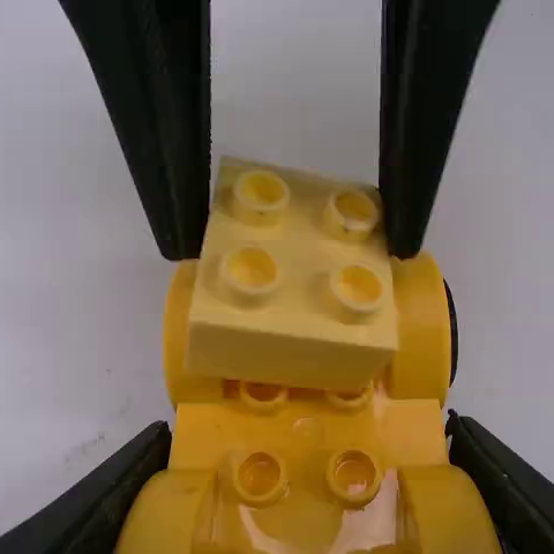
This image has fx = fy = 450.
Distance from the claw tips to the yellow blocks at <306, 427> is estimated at 14 mm.
